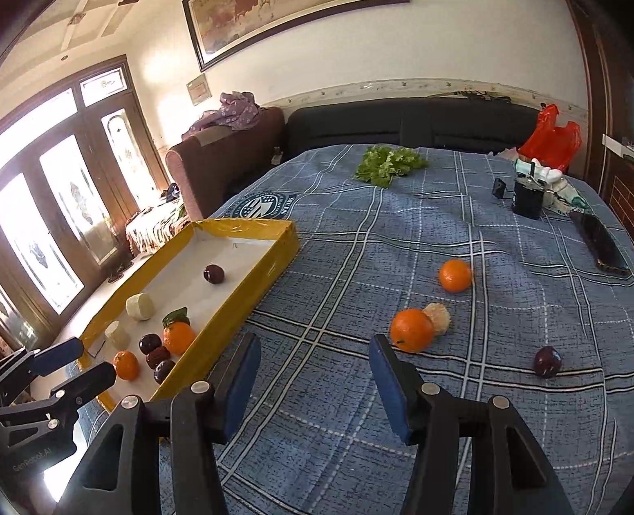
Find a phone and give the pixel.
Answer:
[601,243]

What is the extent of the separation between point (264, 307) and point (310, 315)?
0.183 feet

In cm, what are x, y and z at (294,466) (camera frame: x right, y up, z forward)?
(-1.6, -14.9, 13.3)

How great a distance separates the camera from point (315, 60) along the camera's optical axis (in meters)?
1.391

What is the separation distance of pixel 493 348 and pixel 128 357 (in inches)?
14.70

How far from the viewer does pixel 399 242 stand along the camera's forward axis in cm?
31.0

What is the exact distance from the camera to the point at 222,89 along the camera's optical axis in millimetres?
1822

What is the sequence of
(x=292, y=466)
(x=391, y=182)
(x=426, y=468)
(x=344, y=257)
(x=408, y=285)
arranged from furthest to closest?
(x=391, y=182) → (x=344, y=257) → (x=408, y=285) → (x=292, y=466) → (x=426, y=468)

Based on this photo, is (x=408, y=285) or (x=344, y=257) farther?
(x=344, y=257)

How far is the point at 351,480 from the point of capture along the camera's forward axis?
118 millimetres

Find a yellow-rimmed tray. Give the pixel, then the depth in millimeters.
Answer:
(272,261), 291 millimeters

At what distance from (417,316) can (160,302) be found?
33.6 centimetres

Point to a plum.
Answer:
(547, 361)

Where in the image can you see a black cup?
(529, 198)

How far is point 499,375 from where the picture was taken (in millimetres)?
149

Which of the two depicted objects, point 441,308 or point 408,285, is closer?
point 441,308

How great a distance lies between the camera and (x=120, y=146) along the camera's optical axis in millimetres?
2140

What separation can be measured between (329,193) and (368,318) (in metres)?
0.299

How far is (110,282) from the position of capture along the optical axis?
2.084 metres

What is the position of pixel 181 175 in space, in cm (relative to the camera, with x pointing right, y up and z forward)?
(-76.1, 47.6, 122.5)

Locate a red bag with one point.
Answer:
[552, 135]

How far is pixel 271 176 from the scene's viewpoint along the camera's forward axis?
61.6cm
